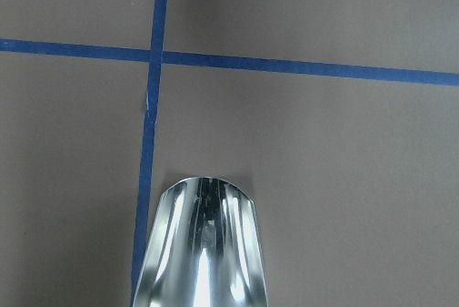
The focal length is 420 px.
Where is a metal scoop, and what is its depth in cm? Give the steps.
Location: (201, 291)
Edge pixels: (144, 259), (261, 259)
Size in pixels = 261 - 144 = 117 px
Physical size: about 8.8 cm
Distance = focal length * physical size / size in pixels = 420 * 8.8 / 117 = 31.6 cm
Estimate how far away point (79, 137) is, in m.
0.34
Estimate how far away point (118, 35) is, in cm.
34.4
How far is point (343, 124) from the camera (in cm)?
33.9
